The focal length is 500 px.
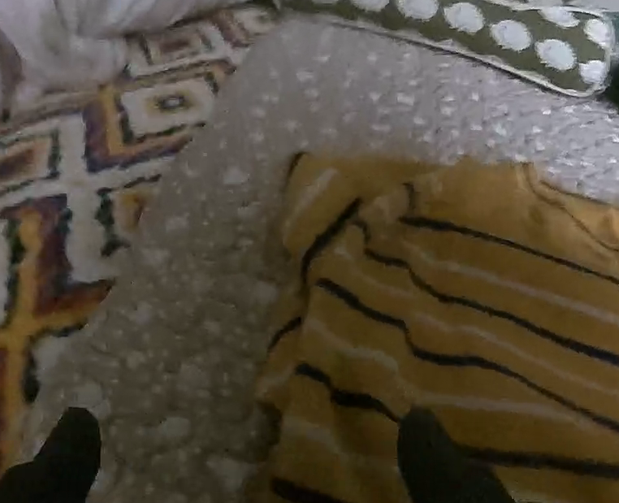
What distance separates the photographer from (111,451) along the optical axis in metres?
0.178

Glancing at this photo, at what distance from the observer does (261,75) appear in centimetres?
43.3

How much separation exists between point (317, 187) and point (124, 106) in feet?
0.686

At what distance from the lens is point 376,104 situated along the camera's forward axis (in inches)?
16.55

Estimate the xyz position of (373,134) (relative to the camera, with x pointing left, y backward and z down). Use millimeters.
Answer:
(-51, -382, -91)

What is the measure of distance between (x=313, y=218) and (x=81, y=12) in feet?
0.848

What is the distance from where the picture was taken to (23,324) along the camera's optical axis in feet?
0.713

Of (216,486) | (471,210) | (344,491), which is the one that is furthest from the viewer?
(471,210)

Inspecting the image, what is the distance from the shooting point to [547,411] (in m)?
0.181

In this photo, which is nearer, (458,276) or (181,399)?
(181,399)

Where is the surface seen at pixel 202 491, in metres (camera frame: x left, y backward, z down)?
(0.040, -0.174, 0.092)

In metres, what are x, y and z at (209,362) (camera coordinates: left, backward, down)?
(0.044, -0.217, 0.050)

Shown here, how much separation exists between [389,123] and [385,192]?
16.5cm

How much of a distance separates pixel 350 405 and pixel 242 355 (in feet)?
0.235

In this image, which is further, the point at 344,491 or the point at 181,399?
the point at 181,399

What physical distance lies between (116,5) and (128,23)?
4.1 centimetres

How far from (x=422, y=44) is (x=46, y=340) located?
1.670ft

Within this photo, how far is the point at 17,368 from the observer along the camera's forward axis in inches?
7.89

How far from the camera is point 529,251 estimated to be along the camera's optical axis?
0.247m

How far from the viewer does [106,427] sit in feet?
0.607

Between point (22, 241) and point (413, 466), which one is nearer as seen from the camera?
point (413, 466)

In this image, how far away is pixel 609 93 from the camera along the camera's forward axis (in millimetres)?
568

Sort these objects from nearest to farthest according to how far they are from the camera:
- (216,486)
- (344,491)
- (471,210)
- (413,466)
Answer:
1. (413,466)
2. (344,491)
3. (216,486)
4. (471,210)
